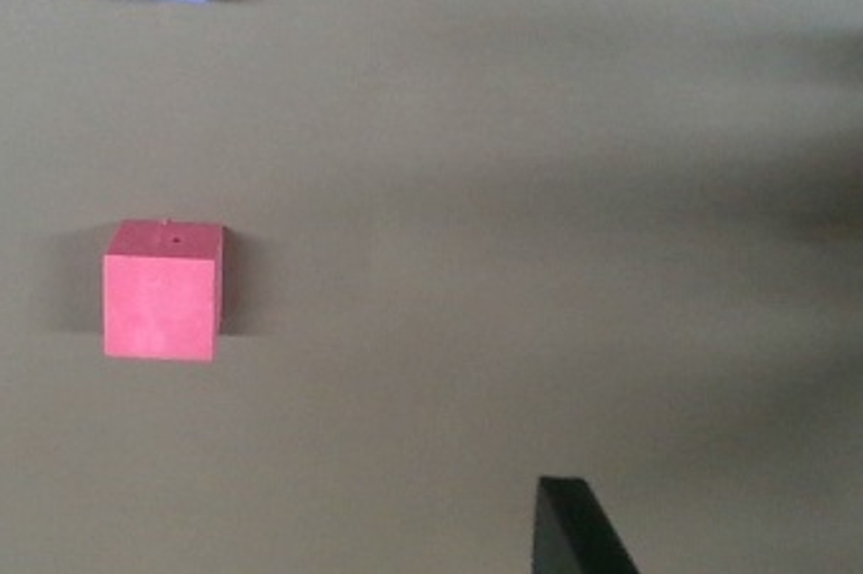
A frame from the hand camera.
Operator: Taking the pink block at (164, 264) as zero, is the gripper's sideways error toward the camera's right or left?
Robot: right
Operator: If x were measured rightward from the left edge, which of the pink block at (164, 264) and the image centre would have the higher x, the object or the centre?
Robot: the centre
